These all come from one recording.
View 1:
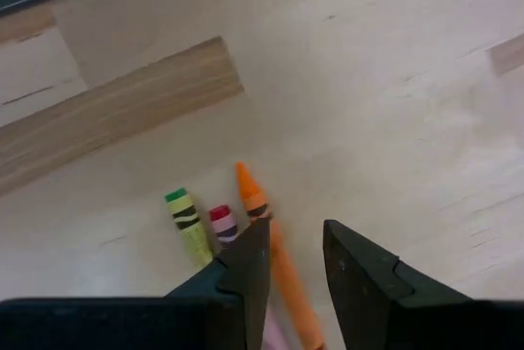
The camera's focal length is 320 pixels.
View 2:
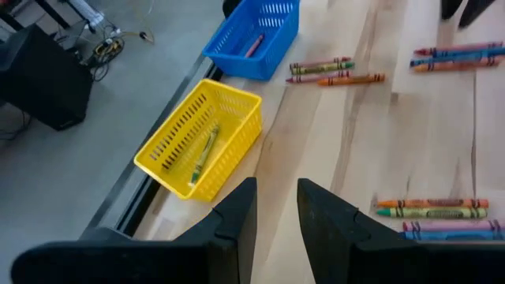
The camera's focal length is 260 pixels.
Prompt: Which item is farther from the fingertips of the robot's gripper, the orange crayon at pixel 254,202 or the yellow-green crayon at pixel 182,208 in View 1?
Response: The yellow-green crayon

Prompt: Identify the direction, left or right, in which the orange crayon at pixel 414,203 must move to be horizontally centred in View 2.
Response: Left

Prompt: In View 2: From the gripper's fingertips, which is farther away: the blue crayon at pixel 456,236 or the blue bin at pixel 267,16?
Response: The blue bin

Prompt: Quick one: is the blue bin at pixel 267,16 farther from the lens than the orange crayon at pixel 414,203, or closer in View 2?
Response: Farther

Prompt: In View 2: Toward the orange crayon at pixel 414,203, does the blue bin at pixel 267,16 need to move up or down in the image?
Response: Down

